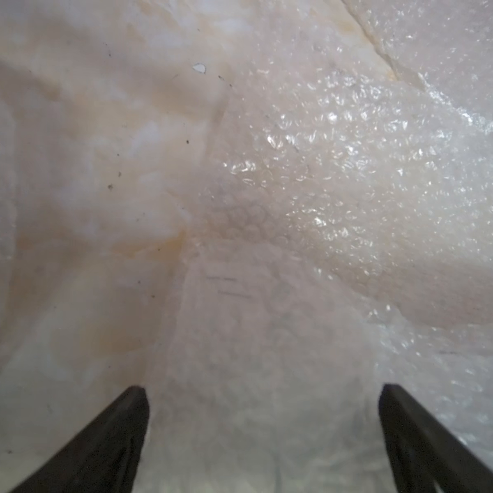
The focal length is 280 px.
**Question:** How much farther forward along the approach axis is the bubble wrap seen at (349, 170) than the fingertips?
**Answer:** 12.5 cm

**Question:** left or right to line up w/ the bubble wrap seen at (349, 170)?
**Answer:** right

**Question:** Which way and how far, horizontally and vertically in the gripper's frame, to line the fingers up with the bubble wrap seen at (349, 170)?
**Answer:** right 6.0 cm; up 4.5 cm

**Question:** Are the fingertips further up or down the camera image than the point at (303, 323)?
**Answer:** down

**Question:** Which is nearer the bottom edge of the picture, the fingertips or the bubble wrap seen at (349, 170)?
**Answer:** the fingertips

